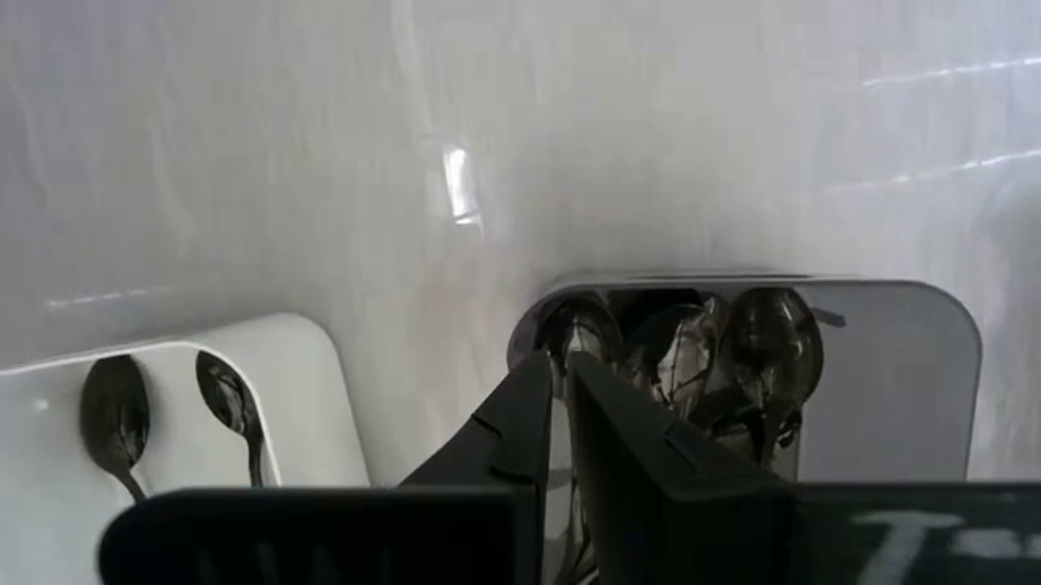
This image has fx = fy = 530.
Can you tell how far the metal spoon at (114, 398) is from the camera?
23.4 centimeters

